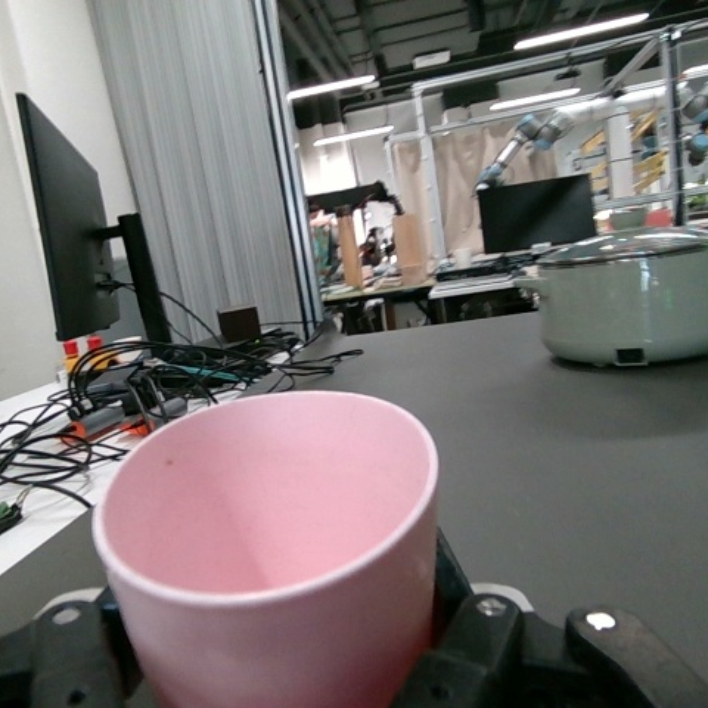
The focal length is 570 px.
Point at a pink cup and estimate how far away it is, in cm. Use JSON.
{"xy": [264, 531], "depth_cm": 15.2}
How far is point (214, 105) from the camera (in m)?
2.521
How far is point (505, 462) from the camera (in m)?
0.485
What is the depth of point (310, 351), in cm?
122.6
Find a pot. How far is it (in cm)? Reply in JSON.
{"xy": [634, 295], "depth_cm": 66.7}
